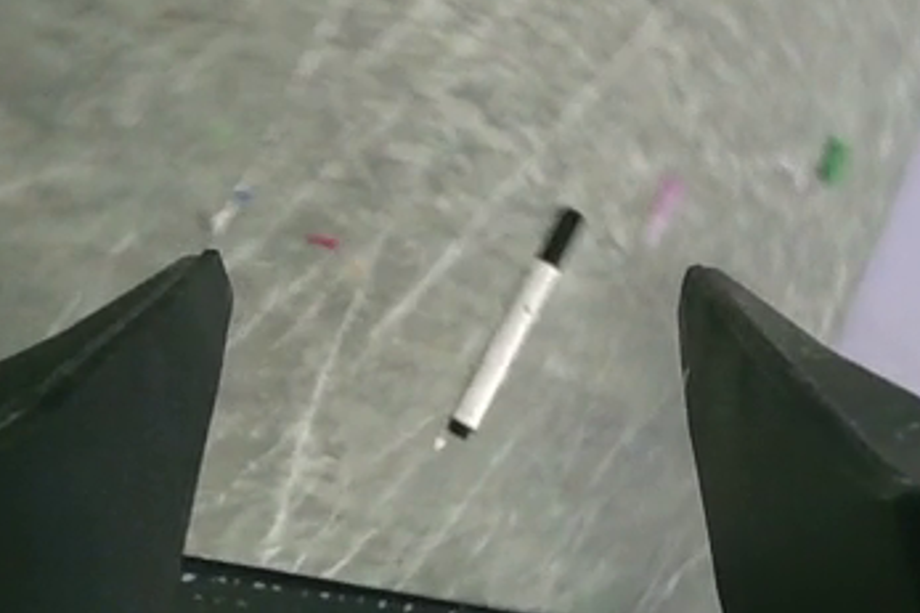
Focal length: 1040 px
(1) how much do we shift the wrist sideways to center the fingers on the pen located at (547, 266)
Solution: Right: 2.9 cm.
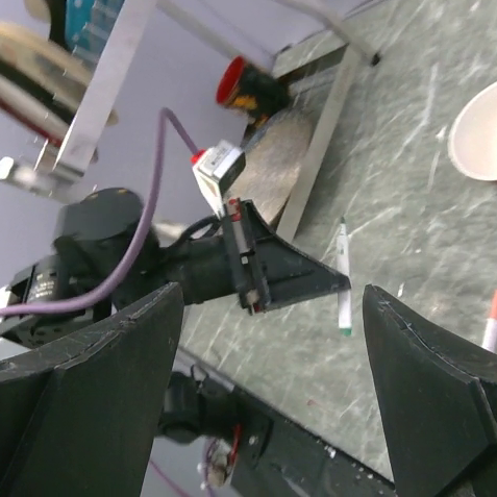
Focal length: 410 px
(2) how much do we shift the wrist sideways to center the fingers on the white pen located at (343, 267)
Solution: Right: 6.1 cm.
